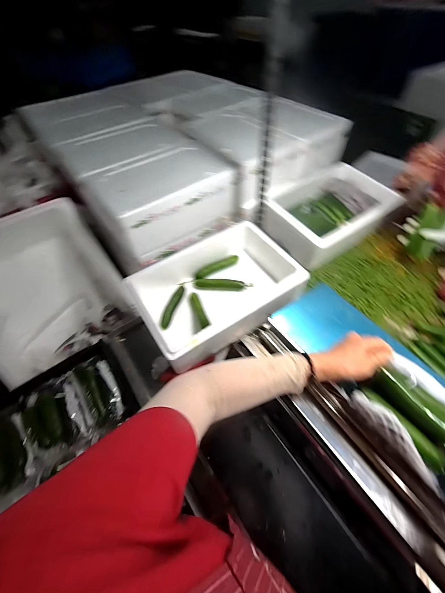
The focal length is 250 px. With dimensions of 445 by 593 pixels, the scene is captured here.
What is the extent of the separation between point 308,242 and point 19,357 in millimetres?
1124

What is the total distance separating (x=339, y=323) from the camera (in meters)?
0.533

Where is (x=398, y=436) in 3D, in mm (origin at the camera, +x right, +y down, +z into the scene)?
(257, 205, 364)

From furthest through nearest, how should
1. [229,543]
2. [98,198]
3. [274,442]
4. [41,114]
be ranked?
[41,114]
[98,198]
[274,442]
[229,543]

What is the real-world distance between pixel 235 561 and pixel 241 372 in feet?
0.614

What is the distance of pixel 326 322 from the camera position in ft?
1.786

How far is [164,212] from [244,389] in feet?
1.876

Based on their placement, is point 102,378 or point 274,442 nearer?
point 274,442

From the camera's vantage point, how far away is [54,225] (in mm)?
1017

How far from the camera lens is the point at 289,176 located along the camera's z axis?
100.4 centimetres

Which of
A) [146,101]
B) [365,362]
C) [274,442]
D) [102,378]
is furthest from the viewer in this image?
[146,101]

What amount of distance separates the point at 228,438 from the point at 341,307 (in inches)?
13.88

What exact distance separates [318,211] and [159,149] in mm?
644

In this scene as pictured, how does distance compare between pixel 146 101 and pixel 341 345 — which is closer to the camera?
pixel 341 345

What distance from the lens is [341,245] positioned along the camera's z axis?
2.675 ft

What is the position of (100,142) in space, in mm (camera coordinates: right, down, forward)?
(-419, -531, 857)

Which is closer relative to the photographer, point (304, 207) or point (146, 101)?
point (304, 207)

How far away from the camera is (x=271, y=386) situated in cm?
37.3

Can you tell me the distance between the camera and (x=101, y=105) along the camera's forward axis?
1242 mm

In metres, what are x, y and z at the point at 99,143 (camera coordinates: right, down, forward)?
(-0.423, -0.528, 0.858)

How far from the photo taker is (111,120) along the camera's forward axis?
1253 mm

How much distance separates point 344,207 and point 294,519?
973mm

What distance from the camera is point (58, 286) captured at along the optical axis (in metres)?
1.083
